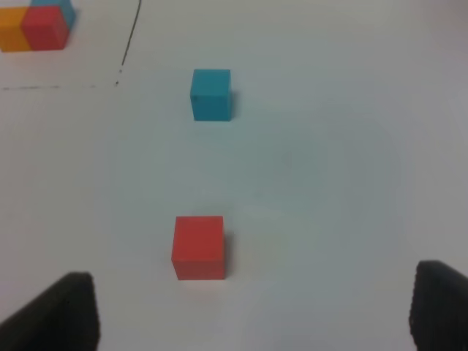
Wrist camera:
### Depth to the template, please. Answer in centimetres. Just the number.
53.3

### How far does the blue cube at column 213, row 94 lie from the point of view of this shot (centimetres)? Just the number.
45.2

### Give me the depth of the red cube at column 199, row 248. Answer in centimetres. Just the number.
34.4

### To grasp the red cube at column 199, row 248, what opening width is needed (centimetres)? Just the number.
4.1

